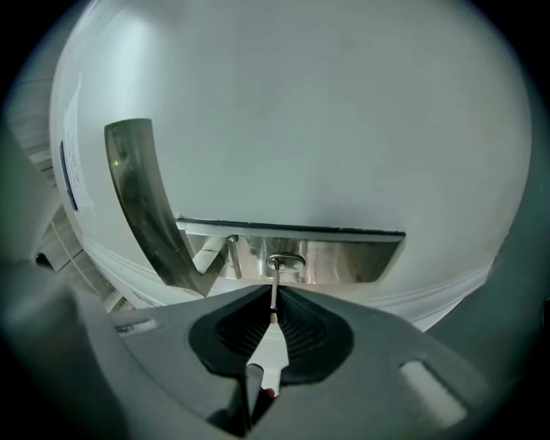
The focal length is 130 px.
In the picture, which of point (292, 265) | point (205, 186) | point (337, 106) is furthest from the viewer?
point (292, 265)

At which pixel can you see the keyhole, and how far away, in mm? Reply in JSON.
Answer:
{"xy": [286, 260], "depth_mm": 126}

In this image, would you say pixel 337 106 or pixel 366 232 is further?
pixel 366 232

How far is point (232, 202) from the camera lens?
0.11m

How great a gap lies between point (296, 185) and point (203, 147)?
81 mm

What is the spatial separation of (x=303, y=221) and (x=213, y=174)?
0.281 ft

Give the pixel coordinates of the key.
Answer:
[274,285]

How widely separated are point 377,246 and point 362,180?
2.68 inches

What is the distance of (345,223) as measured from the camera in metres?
0.11

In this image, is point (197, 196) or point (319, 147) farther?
point (197, 196)

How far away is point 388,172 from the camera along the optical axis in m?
0.08

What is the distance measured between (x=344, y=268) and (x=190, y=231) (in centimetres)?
16.3

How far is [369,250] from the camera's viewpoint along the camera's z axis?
111 millimetres

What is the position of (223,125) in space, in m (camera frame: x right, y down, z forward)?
(-0.038, -0.071, 0.080)

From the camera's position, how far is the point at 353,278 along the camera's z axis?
132mm

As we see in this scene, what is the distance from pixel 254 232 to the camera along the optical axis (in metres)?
0.11

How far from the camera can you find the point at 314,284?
0.472 feet

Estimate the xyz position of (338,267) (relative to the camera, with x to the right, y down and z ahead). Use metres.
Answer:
(0.064, 0.049, 0.122)

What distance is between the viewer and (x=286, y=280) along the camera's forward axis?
0.460ft
